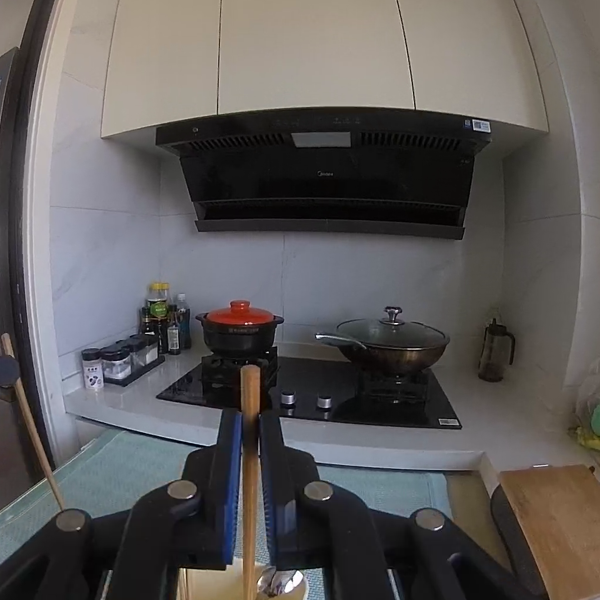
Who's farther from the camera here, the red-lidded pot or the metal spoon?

the red-lidded pot

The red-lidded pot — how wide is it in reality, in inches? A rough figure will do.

9 inches

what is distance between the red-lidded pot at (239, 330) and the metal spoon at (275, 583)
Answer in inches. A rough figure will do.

28 inches

